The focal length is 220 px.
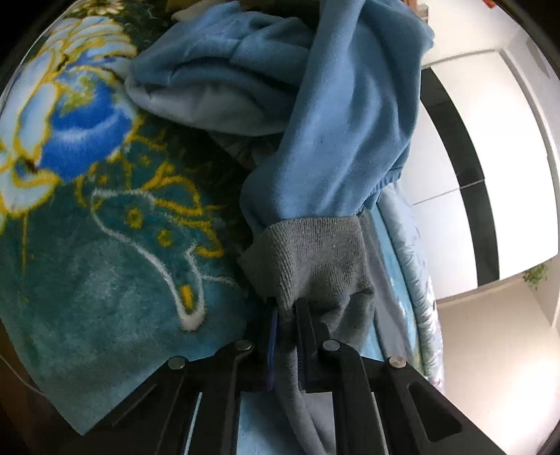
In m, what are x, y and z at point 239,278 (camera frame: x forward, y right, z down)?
(0.116, -0.024, 0.018)

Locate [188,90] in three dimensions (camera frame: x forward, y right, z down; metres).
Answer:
(0.084, -0.050, -0.083)

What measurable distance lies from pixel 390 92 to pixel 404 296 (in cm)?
60.4

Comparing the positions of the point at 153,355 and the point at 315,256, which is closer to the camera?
the point at 153,355

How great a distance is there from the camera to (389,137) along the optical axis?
0.337 ft

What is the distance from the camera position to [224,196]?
12.2 cm

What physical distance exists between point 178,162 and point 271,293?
0.088 m

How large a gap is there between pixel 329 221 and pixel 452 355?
2.908 metres

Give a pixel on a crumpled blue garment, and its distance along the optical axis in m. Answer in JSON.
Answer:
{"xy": [314, 97], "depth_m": 0.078}

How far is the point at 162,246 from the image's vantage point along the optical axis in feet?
0.280

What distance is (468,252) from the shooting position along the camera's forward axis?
4.474ft

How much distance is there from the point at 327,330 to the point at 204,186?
3.88 inches

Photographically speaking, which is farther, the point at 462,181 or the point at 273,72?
the point at 462,181

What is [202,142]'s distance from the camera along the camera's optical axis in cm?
11.8

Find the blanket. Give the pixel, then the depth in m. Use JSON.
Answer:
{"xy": [104, 252], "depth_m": 0.063}

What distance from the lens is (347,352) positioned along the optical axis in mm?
69

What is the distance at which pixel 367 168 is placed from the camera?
0.375 ft

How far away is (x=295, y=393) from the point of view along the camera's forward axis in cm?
10.5

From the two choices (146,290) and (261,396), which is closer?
(146,290)
